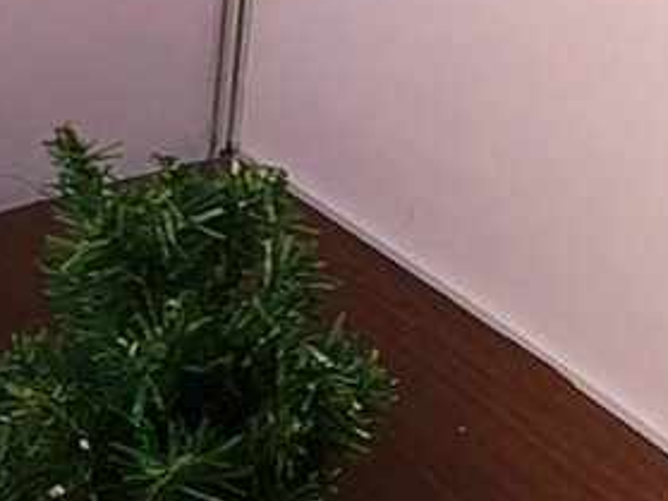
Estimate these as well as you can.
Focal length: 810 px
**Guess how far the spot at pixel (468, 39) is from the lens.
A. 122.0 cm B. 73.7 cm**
B

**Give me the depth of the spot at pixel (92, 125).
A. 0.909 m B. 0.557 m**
A

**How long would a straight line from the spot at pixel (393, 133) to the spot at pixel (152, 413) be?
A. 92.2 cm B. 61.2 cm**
B

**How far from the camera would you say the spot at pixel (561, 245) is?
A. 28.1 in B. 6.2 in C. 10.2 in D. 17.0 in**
A

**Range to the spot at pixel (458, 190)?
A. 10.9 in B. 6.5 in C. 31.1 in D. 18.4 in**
C

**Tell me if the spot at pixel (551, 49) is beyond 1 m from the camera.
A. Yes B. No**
B

